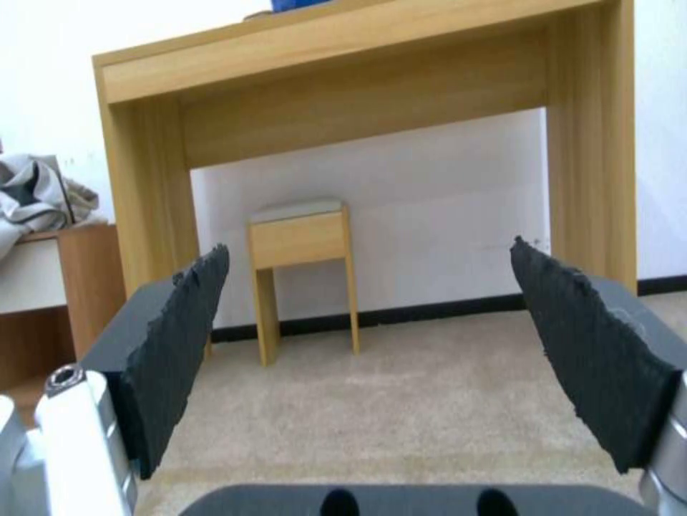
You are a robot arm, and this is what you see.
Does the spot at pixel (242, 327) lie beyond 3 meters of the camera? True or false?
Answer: False.
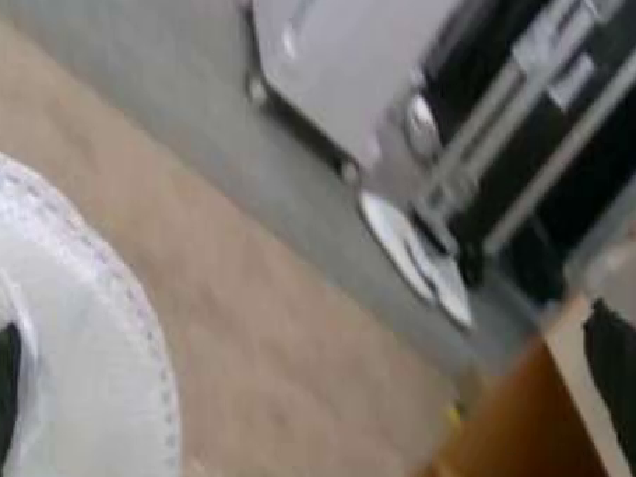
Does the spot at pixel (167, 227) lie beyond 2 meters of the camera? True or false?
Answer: False.
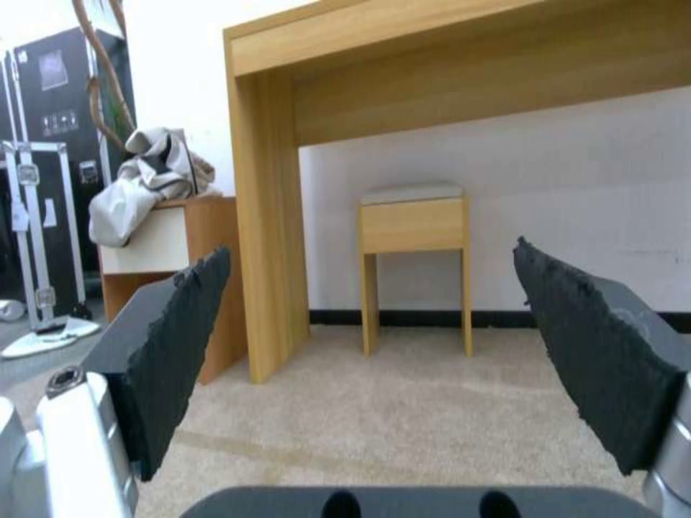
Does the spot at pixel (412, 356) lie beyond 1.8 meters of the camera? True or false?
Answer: False.
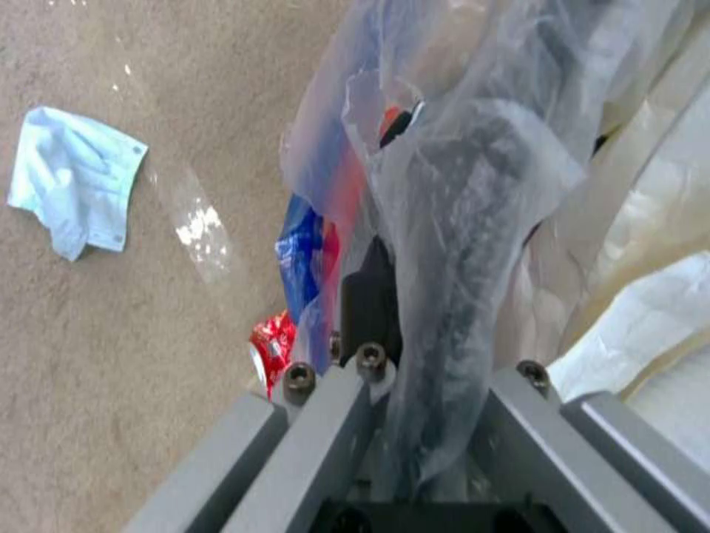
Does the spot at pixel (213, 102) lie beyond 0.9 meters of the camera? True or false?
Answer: False.
